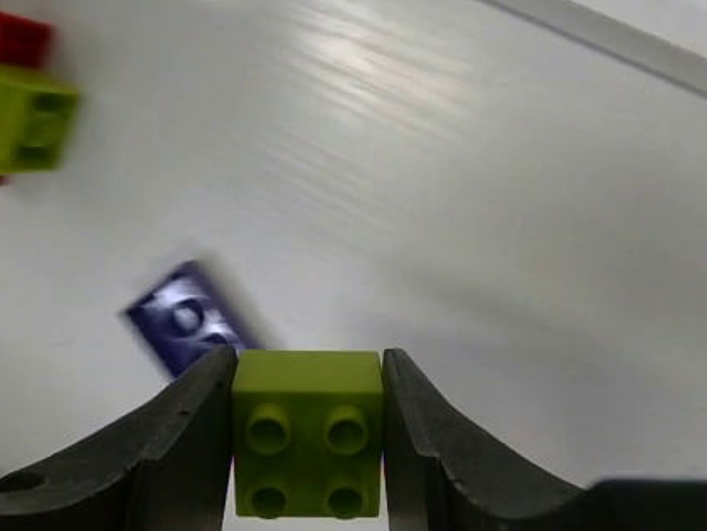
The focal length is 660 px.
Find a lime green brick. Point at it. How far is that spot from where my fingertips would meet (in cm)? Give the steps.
Where the fingertips would meet: pixel (308, 361), depth ≈ 14.9 cm
Lime green brick: pixel (307, 407), depth ≈ 13.1 cm
Ahead = object depth − fingertip depth = 13.1 − 14.9 = -1.8 cm
Right of the fingertips ≈ 0.0 cm
Down from the fingertips ≈ 0.7 cm
Total distance = √(ahead² + right² + down²) = √((-1.8)² + 0.0² + 0.7²) = 1.9 cm
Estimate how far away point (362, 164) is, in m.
0.218
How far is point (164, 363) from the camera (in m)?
0.243
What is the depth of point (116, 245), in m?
0.245
